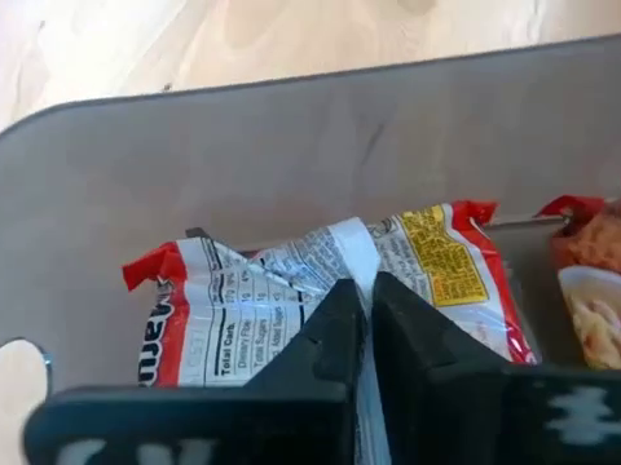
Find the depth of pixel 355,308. 9 cm
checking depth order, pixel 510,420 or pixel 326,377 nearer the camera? pixel 510,420
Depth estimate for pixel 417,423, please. 7 cm
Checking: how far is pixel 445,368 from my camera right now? 6 cm
